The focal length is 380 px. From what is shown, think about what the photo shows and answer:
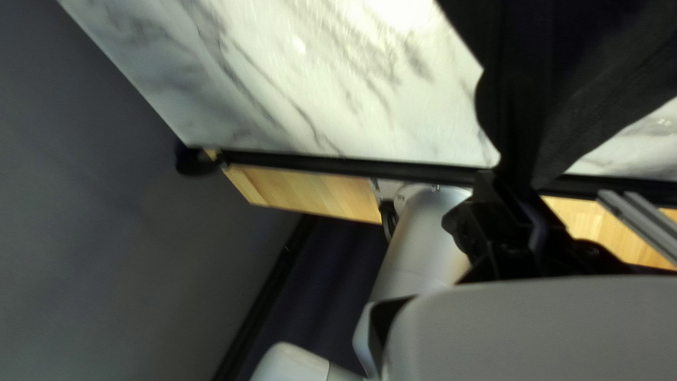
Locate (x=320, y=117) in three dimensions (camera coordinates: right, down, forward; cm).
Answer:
(-2.2, -9.1, 42.4)

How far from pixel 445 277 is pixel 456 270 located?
1.8 cm

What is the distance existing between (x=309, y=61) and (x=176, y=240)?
1.360ft

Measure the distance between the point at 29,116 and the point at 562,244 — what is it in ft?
1.789

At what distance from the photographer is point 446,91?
0.330m

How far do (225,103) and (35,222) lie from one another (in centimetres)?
26.9

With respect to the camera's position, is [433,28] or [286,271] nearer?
[433,28]

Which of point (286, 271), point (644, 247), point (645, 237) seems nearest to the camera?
point (645, 237)

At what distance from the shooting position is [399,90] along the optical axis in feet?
1.147

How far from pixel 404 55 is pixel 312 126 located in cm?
15.6

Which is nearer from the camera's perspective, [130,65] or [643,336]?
[643,336]

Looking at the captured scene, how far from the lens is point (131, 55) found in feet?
1.520

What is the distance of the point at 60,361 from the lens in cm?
50.2

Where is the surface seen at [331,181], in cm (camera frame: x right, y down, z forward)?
(-1.2, -2.6, 53.9)

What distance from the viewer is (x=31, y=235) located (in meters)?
0.456

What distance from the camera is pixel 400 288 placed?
1.295 feet

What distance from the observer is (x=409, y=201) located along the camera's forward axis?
0.478m

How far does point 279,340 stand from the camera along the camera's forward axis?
31.04 inches

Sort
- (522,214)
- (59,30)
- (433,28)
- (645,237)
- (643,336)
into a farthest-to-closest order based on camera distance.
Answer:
(59,30) → (645,237) → (433,28) → (522,214) → (643,336)

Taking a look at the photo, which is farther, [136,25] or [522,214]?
[136,25]

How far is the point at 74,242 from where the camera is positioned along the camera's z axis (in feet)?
1.636

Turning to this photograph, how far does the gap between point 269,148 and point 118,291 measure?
1.017 ft

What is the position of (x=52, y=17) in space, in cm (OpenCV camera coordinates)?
(-33.6, -21.3, 44.4)
